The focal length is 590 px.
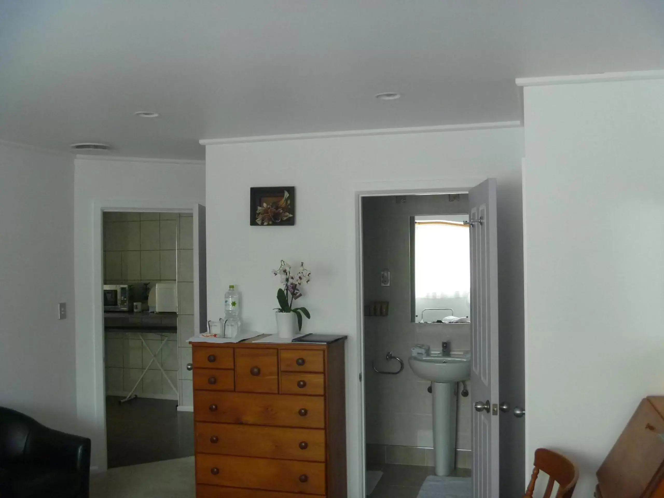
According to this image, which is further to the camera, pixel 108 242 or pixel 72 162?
pixel 108 242

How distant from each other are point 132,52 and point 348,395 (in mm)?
2313

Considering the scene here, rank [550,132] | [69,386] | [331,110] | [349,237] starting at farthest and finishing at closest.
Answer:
1. [69,386]
2. [349,237]
3. [331,110]
4. [550,132]

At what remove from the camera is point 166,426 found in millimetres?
5578

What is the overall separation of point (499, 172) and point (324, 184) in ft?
3.37

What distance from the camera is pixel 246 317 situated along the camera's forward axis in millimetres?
3732

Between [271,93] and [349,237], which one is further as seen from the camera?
[349,237]

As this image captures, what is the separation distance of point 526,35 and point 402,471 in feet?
11.1

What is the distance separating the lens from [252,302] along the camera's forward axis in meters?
3.73

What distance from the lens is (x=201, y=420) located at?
11.1 ft

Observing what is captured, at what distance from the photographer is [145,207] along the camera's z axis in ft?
14.7

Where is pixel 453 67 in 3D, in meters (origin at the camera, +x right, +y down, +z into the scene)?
(0.48, -0.72, 2.37)

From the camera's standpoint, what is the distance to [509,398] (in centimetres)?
339

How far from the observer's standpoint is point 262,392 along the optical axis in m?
3.29

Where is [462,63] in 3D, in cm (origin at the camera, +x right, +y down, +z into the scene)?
(51, -72, 231)

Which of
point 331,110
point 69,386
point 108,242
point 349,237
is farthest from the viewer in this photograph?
point 108,242

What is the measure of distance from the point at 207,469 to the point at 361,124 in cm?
215

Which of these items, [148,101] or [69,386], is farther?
[69,386]

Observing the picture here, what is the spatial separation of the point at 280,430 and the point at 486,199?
5.43 feet

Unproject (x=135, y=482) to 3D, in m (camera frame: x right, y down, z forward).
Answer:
(-1.38, 1.64, 4.17)

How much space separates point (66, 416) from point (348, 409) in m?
2.09

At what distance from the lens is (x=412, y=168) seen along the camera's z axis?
350 cm

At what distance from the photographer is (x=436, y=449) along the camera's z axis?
4344 mm
